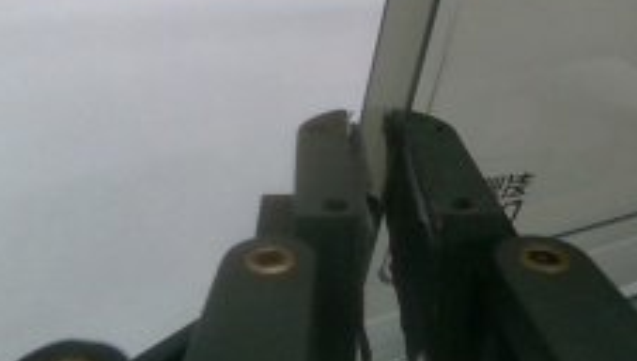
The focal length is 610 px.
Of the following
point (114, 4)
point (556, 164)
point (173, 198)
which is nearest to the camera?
point (556, 164)

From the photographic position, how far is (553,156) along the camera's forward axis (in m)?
0.163

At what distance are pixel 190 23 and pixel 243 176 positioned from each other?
0.257 feet

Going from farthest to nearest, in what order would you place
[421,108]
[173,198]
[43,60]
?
1. [43,60]
2. [173,198]
3. [421,108]

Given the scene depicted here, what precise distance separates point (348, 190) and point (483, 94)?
0.179 ft

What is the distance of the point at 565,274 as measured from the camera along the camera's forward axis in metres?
0.068

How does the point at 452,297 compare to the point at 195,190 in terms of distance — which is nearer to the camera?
the point at 452,297

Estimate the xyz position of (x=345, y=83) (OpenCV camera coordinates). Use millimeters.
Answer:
(11, -39, 244)

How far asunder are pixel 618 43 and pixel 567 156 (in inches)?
1.32

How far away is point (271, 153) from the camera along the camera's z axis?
0.691 ft

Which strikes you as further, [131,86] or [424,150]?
[131,86]

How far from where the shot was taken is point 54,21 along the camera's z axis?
22.3cm

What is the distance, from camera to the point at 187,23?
0.790 feet

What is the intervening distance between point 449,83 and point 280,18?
156mm

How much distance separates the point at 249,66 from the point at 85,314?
0.114 meters

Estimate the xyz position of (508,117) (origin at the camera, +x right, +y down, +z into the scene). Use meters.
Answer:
(0.043, -0.015, 0.139)

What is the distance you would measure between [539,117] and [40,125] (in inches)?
5.85

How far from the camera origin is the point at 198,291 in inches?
6.77

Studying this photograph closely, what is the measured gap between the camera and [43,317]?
0.157 meters

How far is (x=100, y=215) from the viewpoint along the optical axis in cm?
17.8

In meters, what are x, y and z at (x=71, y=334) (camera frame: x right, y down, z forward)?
(-0.062, 0.038, 0.156)

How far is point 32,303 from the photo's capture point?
158mm

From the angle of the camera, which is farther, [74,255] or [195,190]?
[195,190]
